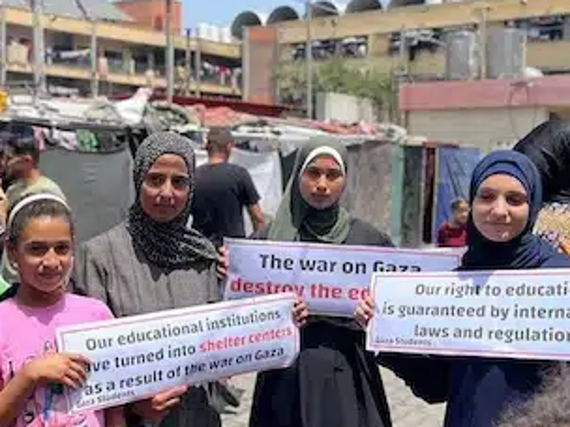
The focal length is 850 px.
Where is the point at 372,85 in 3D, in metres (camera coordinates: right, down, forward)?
(4.82, -7.14, 47.65)

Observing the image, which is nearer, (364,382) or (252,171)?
(364,382)

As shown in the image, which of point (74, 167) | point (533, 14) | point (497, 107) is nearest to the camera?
point (74, 167)

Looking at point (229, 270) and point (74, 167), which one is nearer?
point (229, 270)

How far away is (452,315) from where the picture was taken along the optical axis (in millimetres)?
2833

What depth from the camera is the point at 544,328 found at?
2.73 m

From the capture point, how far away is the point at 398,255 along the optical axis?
311 cm

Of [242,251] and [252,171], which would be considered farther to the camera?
[252,171]

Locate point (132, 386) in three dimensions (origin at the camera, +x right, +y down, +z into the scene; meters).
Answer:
(-0.46, 0.52, 2.57)

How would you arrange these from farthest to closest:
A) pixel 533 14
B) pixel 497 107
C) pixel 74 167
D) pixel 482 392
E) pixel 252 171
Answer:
1. pixel 533 14
2. pixel 497 107
3. pixel 252 171
4. pixel 74 167
5. pixel 482 392

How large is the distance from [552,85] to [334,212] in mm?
25602

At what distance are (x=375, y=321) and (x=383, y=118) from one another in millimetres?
39920

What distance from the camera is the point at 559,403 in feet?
5.80

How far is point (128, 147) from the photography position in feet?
31.8

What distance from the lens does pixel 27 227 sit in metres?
2.38

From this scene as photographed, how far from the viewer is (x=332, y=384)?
3.04 metres

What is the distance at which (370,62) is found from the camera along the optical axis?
5404 cm

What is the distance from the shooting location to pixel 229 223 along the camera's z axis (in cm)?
671

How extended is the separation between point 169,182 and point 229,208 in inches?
154

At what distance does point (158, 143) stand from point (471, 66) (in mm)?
29429

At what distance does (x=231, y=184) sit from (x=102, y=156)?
121 inches

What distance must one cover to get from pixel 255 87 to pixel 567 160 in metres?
55.2

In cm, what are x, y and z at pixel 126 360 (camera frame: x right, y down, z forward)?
(-47, 44, 253)
